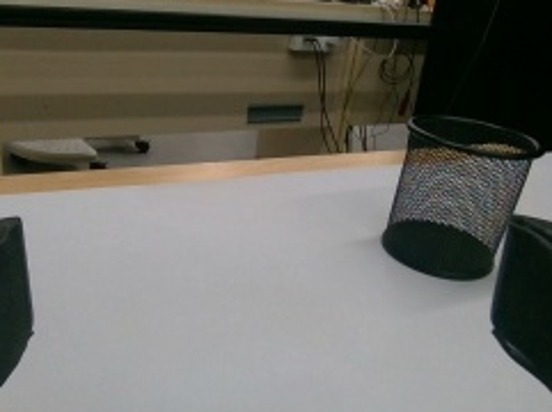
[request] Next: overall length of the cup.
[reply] around 12.6 cm
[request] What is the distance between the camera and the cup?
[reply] Looks like 33.6 cm.
